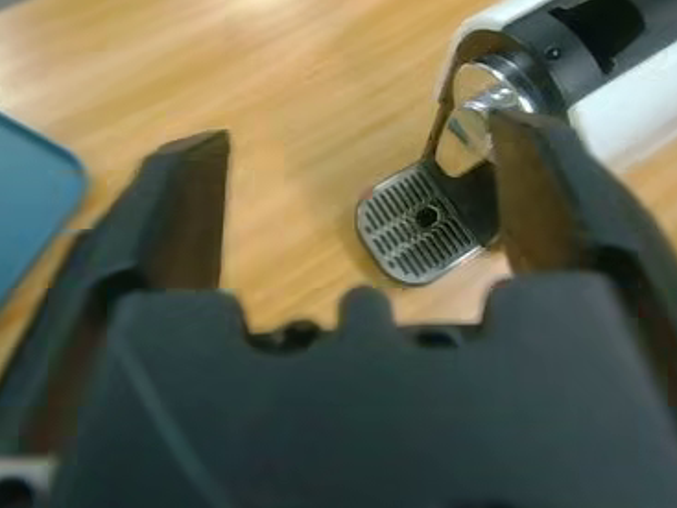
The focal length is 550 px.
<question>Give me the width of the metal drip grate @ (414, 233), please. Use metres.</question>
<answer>0.069 m</answer>
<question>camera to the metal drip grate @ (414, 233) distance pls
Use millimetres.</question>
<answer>412 mm</answer>
